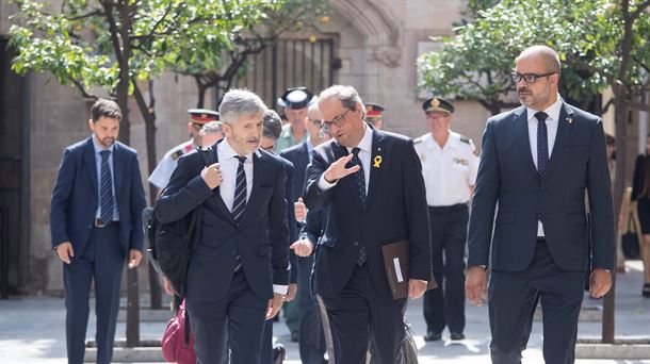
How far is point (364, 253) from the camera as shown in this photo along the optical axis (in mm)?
11043

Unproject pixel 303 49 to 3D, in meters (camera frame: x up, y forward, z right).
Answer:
(1.61, 25.65, -0.27)

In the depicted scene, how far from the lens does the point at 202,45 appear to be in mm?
17870

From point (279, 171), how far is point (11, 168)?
13659mm

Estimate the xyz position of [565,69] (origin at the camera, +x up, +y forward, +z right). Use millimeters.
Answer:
(1091, 20503, 2332)

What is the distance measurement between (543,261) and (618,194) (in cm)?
677

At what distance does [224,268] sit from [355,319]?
740mm

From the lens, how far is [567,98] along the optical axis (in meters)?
21.7

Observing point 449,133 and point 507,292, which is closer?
point 507,292

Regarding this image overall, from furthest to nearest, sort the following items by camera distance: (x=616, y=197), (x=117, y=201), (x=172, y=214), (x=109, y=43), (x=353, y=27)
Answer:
1. (x=353, y=27)
2. (x=109, y=43)
3. (x=616, y=197)
4. (x=117, y=201)
5. (x=172, y=214)

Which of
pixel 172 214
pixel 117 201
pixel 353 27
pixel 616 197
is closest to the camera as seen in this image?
pixel 172 214

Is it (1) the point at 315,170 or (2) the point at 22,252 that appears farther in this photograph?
(2) the point at 22,252

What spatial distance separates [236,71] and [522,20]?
20.2ft

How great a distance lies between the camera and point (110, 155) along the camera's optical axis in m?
15.0

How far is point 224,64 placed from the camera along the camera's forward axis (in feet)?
76.2

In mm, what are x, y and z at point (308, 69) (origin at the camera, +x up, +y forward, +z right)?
(1366, 25677, -201)

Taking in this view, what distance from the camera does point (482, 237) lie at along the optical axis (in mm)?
11114

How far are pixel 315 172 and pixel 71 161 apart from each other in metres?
3.91

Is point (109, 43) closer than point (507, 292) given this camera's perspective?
No

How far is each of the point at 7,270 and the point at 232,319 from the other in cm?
1376

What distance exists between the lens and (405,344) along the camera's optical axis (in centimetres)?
1145

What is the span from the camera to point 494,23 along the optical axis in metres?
18.5

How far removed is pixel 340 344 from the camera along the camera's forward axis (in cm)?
1101
